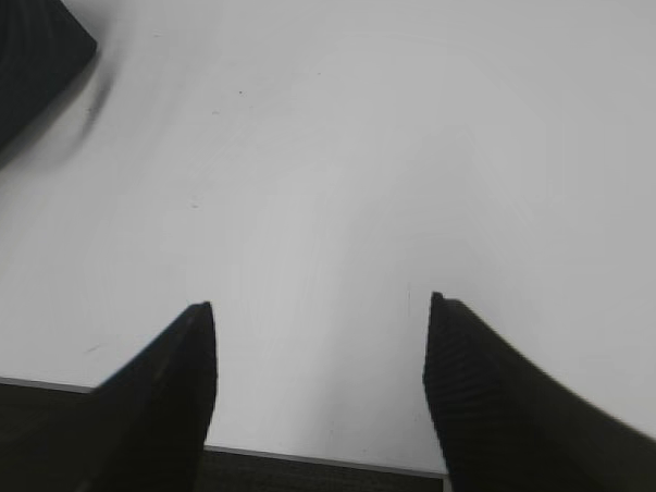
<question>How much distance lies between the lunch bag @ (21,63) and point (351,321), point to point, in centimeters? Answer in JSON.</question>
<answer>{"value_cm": 31.0}</answer>
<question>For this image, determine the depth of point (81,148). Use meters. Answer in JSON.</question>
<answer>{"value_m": 0.438}</answer>
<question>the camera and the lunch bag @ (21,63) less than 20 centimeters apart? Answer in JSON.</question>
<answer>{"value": false}</answer>
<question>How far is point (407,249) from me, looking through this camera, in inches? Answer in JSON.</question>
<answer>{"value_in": 14.8}</answer>
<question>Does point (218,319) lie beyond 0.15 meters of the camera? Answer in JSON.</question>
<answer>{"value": true}</answer>
